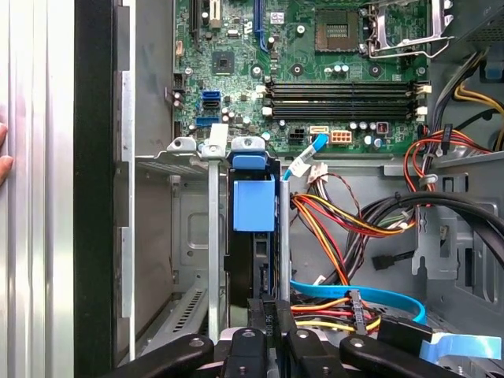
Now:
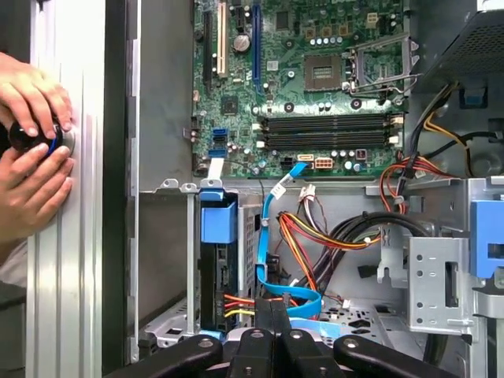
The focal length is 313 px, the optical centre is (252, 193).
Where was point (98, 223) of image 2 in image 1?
[37, 214]
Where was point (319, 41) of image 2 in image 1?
out of view
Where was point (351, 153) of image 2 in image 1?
[372, 125]
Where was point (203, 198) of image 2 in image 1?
[238, 165]
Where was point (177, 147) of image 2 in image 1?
[158, 111]
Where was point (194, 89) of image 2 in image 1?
[176, 39]
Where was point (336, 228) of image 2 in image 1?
[361, 213]
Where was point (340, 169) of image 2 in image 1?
[357, 145]
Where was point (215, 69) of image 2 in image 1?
[206, 15]
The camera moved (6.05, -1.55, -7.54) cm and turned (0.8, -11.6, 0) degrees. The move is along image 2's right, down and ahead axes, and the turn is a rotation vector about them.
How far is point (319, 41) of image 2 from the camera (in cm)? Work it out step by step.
Same point in image 1: out of view, so can't triangulate
Estimated depth ≈ 34.8 cm
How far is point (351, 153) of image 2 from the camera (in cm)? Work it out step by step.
Same point in image 1: (372, 125)
Lens distortion: small
Corrected for the turn = (372, 125) rotated by (-0.8, 11.6, 0) degrees = (451, 123)
Shift in x = 451 - 351 = 100 px
Pixels from centre = 451 - 252 = 199 px
Depth = (focal length × move right - pixels from centre × move ahead) / shift = (313 × 6.05 - 199 × (-7.54)) / 100 = (1893.65 - (-1500.46)) / 100 = 3394.11 / 100 = 33.9 cm
